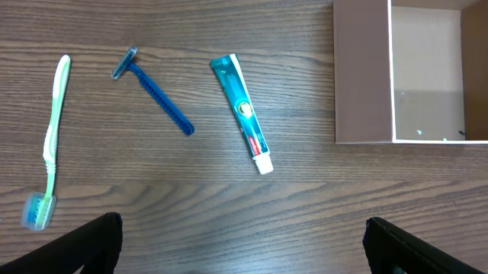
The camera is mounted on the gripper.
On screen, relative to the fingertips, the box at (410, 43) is higher.
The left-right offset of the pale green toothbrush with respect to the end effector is 8.5 inches to the left.
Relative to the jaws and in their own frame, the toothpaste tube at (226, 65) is 0.9 inches to the left, 0.8 inches up and 8.9 inches forward.
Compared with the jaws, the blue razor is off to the left.
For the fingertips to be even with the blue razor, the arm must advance 8.2 inches.
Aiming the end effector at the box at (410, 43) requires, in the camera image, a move up.
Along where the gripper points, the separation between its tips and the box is 11.0 inches.
